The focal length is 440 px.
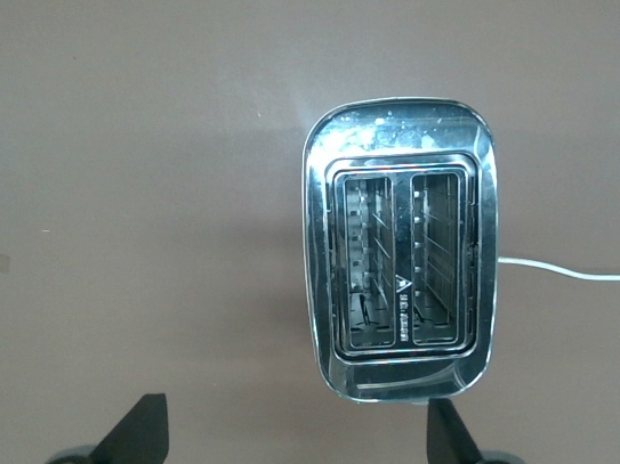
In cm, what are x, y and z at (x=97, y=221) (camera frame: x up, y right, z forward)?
(1.2, -25.4, 53.9)

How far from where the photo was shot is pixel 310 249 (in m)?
0.355

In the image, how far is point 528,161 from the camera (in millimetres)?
512

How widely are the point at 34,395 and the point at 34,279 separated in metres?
0.155

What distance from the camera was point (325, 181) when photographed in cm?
34.4

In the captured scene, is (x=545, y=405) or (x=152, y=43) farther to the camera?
(x=545, y=405)

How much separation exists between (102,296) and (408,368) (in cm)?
39.0

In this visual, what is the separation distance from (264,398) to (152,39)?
451 millimetres

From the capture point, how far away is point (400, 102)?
1.107 feet

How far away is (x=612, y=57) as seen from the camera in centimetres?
49.2

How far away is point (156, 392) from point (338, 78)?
1.480 ft

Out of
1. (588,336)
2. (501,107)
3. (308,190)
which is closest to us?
(308,190)

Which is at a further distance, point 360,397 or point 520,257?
point 520,257

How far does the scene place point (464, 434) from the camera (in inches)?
4.61

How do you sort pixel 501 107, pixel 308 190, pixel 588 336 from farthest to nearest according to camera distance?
pixel 588 336, pixel 501 107, pixel 308 190

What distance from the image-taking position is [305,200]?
1.153 feet

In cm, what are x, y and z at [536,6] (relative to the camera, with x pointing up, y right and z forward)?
(25.3, 25.3, 48.7)

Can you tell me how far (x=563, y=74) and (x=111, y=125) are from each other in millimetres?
523

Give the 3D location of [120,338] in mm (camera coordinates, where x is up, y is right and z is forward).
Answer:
(-134, -238, 561)

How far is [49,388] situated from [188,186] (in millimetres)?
323

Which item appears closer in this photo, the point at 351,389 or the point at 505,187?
the point at 351,389

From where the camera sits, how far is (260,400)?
568 millimetres

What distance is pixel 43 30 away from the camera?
510 mm
